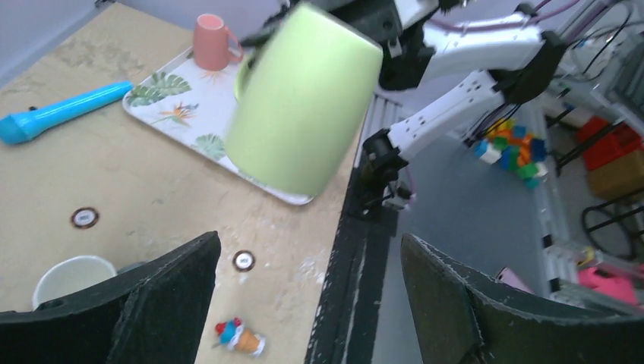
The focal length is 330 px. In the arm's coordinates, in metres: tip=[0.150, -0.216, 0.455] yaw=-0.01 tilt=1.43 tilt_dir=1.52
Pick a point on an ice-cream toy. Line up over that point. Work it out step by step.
Ice-cream toy: pixel (242, 341)
Spot straight below the gripper: (247, 349)
Error right in the picture ≈ -0.008 m
Error up in the picture ≈ 0.010 m
Picture right, in the arm's axes = (cos(yaw), sin(yaw)) = (cos(-0.01), sin(-0.01)) = (1.000, -0.010)
Picture up, in the arm's axes = (-sin(yaw), cos(yaw)) = (0.010, 1.000)
Move = error right × picture right + error up × picture up = -0.008 × (1.000, -0.010) + 0.010 × (0.010, 1.000) = (-0.008, 0.010) m
New position = tip + move = (0.150, -0.216) + (-0.008, 0.010) = (0.142, -0.206) m
Length of the move = √((-0.008)² + 0.010²) = 0.013 m
Already lined up (within 0.02 m)? 0.013 < 0.02, so yes
